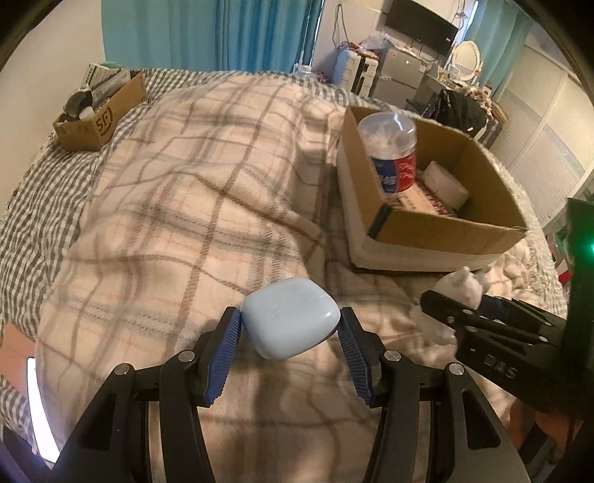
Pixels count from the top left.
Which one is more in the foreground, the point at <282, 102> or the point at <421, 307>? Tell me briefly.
The point at <421, 307>, I think.
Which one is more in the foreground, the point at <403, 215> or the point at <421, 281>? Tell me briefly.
The point at <403, 215>, I think.
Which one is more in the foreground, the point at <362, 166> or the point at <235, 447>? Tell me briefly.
The point at <235, 447>, I think.
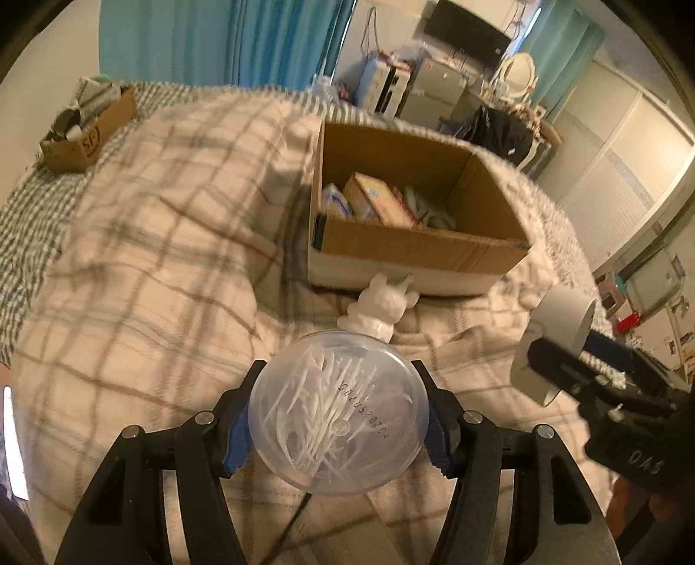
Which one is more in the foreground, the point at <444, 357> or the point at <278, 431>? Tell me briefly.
The point at <278, 431>, I think.
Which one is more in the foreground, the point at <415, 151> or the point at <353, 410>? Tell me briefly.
The point at <353, 410>, I think.
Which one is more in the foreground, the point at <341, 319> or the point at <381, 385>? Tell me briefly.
The point at <381, 385>, I think.
